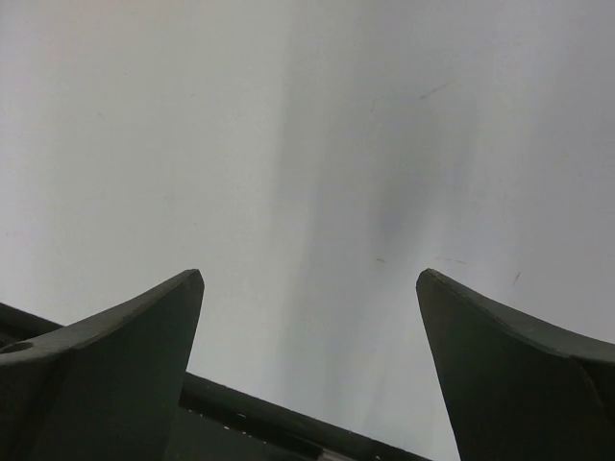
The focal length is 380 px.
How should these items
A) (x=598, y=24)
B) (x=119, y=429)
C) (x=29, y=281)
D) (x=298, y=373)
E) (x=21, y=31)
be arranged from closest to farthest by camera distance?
1. (x=119, y=429)
2. (x=598, y=24)
3. (x=298, y=373)
4. (x=21, y=31)
5. (x=29, y=281)

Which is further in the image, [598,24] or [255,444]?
[255,444]

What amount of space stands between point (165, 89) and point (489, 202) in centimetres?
31.8

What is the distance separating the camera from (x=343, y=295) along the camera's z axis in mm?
332

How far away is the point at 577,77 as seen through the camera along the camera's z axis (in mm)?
258

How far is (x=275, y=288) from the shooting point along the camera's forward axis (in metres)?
0.35

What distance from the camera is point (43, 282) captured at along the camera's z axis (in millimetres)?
462

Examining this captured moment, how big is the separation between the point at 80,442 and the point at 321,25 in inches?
12.88

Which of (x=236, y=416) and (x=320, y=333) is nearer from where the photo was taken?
(x=320, y=333)

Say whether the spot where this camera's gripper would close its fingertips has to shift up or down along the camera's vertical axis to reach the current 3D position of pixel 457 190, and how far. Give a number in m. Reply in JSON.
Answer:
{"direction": "up", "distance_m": 0.050}

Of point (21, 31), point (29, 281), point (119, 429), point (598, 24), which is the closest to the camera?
point (119, 429)

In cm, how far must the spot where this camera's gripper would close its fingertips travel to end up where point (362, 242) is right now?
17.8

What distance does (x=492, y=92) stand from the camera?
27.6cm

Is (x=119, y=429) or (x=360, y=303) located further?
(x=360, y=303)

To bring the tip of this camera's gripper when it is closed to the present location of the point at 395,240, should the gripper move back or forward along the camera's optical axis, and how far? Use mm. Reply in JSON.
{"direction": "forward", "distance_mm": 162}

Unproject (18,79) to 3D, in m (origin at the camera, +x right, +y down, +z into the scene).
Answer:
(-0.348, -0.182, 0.441)

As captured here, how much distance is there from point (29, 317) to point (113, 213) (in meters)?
0.21

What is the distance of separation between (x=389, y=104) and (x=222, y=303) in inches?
9.55

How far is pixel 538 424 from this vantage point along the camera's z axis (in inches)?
2.80

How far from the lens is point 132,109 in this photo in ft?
1.27

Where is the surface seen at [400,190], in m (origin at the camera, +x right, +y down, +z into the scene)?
(0.072, -0.035, 0.306)

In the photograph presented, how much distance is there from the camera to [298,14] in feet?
1.05

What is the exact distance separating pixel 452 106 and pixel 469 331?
0.23m

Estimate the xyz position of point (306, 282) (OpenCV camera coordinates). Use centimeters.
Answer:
(-0.5, 4.5, 34.3)

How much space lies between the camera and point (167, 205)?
1.266 feet

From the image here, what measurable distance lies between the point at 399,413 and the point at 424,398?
27 mm

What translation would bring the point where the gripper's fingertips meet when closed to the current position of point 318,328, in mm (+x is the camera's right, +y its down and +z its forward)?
(7, 71, 195)
